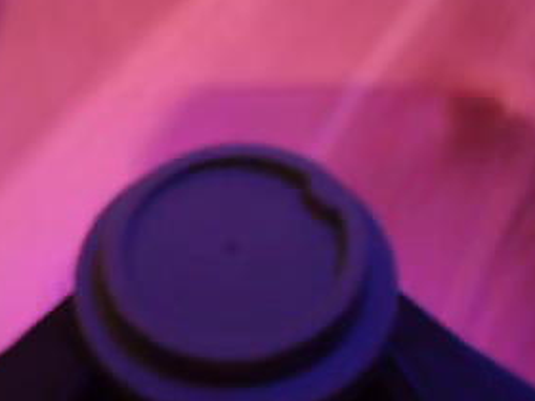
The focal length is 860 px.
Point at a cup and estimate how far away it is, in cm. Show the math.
Location: (237, 277)
Endpoints: (126, 394), (377, 227)
Apparent span = √((377 − 126)² + (394 − 227)²) = 301 px
True span ≈ 3.2 cm
Depth = focal length × true span / apparent span = 860 × 3.2 / 301 = 9.1 cm
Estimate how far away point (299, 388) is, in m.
0.081
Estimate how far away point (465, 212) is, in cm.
19.3
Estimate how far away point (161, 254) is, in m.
0.091
